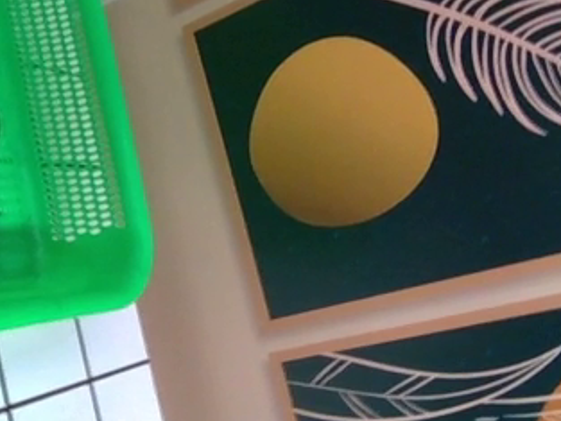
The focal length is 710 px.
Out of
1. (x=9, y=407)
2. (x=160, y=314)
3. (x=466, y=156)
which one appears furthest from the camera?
(x=160, y=314)

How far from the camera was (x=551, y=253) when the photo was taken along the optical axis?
24.07 inches

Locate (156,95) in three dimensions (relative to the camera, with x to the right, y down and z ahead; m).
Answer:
(-0.134, -0.124, 0.757)

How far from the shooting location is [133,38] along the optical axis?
30.24 inches

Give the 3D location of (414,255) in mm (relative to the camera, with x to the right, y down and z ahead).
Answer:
(116, 40, 655)

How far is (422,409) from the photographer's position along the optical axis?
0.653m

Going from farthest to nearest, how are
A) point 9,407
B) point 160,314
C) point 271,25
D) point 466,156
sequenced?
1. point 160,314
2. point 271,25
3. point 466,156
4. point 9,407

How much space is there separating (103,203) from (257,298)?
204 millimetres

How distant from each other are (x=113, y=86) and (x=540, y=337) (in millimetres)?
408

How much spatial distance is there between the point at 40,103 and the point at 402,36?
329 millimetres

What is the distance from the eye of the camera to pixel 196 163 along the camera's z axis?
0.739 m

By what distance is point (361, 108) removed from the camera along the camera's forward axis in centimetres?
67.2

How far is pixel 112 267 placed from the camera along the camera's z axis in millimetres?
555

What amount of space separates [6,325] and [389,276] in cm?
36.4

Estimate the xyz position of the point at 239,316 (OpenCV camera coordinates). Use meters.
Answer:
(-0.043, 0.107, 0.722)

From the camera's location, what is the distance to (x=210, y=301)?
73.3 centimetres

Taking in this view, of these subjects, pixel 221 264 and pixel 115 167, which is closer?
pixel 115 167

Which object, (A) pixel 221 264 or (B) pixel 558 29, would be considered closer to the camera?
(B) pixel 558 29

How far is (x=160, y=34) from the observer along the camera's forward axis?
755 millimetres

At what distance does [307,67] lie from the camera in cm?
69.3

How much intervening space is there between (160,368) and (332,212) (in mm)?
253

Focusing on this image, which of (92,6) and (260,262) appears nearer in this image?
(92,6)

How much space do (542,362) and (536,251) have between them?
9.1 centimetres
